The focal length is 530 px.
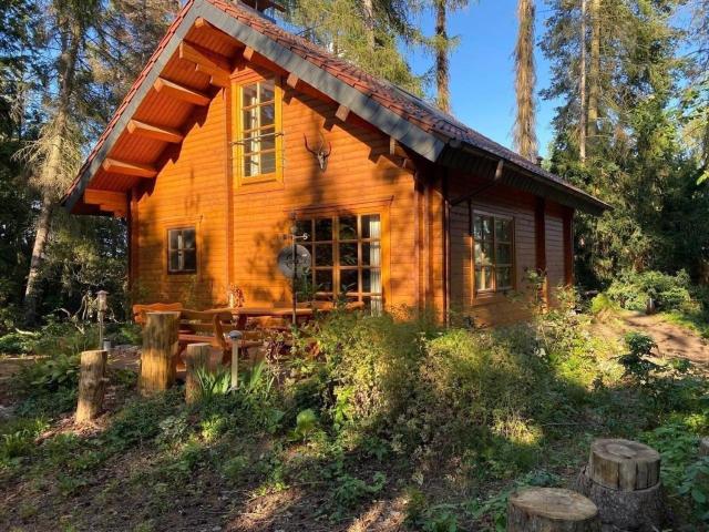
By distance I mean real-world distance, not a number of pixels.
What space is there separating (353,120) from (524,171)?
2.73 meters

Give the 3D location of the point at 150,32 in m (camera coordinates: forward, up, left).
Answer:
(16.34, 7.26, 6.36)

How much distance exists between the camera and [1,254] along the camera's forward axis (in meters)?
16.5

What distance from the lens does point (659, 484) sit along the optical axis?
2.90m

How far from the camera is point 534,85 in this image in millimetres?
19625

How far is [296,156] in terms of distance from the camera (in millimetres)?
8914

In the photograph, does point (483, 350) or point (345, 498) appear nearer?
point (345, 498)

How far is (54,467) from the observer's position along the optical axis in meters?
5.02

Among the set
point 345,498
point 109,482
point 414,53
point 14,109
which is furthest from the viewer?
point 414,53

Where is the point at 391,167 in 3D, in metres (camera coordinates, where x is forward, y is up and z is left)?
(7.75, 1.45, -0.55)

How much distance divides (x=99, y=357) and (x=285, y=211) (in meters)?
3.98

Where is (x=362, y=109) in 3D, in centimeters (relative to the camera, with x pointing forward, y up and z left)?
(708, 211, -11)

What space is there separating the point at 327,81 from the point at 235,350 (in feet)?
13.2

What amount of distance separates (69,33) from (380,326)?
47.9 ft

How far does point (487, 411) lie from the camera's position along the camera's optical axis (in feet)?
14.4

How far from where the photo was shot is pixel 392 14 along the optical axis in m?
18.2

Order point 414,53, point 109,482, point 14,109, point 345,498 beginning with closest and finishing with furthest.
point 345,498 → point 109,482 → point 14,109 → point 414,53

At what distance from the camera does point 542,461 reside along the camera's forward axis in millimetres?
4117

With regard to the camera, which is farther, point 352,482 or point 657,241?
point 657,241

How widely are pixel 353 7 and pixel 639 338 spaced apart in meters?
15.2

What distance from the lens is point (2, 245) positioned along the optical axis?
55.3 ft

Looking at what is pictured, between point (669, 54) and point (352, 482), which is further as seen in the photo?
point (669, 54)

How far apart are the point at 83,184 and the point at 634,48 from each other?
62.4 ft
